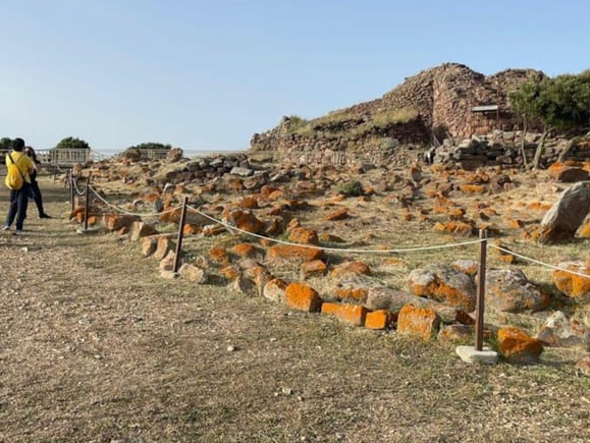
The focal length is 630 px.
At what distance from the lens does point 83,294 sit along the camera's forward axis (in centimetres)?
696

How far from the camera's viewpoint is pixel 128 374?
15.5ft

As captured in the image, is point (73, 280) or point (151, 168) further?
point (151, 168)

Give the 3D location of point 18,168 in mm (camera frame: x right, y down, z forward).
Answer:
(-4708, -900, 10380)

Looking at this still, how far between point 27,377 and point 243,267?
376 centimetres

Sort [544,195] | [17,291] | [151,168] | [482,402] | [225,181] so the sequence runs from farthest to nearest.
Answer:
1. [151,168]
2. [225,181]
3. [544,195]
4. [17,291]
5. [482,402]

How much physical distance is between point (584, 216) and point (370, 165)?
1074 cm

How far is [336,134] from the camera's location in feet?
88.4

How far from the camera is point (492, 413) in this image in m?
4.38

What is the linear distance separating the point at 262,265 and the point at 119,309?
2236mm

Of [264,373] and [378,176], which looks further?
[378,176]

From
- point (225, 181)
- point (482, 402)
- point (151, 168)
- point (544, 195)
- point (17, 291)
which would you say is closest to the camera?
point (482, 402)

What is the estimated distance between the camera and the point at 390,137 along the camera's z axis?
27.0 metres

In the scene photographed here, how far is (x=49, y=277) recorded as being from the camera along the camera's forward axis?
7701 millimetres

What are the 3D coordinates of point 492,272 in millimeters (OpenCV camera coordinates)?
(2210, 568, 7295)

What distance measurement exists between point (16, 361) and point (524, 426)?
147 inches

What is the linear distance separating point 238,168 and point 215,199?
182 inches

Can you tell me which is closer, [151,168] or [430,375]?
[430,375]

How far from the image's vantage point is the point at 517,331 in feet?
18.3

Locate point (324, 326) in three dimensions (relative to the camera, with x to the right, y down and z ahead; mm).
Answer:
(273, 989, 6025)

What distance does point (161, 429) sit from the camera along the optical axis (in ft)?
12.7

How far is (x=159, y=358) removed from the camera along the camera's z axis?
16.6 feet

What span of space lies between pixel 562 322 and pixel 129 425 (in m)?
4.10
